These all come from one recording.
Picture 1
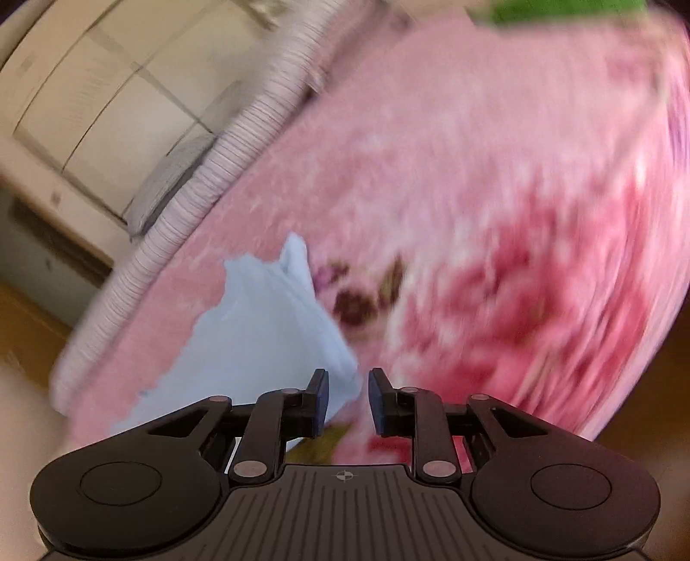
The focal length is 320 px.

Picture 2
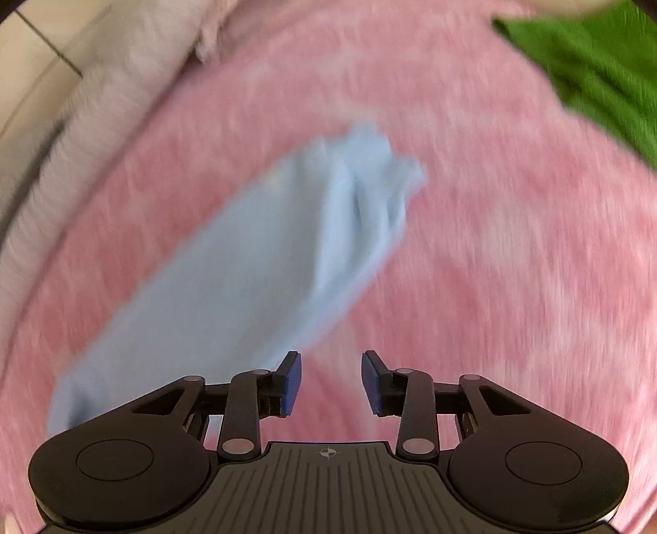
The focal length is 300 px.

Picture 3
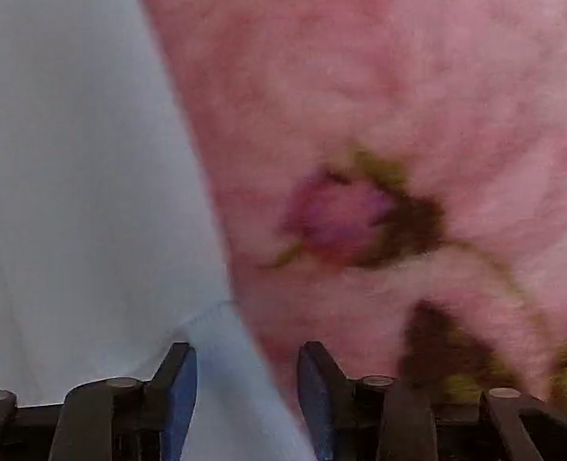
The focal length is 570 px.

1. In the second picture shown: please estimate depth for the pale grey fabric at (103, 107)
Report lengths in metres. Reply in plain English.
I'd say 0.322 m.
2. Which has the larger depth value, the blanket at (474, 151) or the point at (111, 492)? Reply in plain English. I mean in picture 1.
Farther: the blanket at (474, 151)
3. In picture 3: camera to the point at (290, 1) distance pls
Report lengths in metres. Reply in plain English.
I'd estimate 0.170 m.
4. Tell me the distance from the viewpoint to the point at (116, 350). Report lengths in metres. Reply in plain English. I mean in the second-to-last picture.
Somewhere near 0.296 m.
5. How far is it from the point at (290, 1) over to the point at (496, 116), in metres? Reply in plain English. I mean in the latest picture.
Straight line: 0.073 m.
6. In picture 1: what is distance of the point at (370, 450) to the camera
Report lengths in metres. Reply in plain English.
Maybe 0.175 m.
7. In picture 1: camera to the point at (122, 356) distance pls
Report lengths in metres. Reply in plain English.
0.734 m.
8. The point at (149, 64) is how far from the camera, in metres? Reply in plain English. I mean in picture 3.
The depth is 0.191 m.
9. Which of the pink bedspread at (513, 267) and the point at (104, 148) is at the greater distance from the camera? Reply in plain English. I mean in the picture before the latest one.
Probably the point at (104, 148).
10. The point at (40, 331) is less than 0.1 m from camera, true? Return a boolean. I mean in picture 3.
False
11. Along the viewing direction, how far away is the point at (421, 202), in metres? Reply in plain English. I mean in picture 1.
Roughly 0.265 m.
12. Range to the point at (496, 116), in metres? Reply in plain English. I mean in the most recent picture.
About 0.139 m.
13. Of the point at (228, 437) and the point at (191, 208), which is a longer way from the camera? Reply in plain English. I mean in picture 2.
I'd go with the point at (191, 208).
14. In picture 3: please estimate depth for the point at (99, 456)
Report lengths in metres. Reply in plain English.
That's 0.072 m.
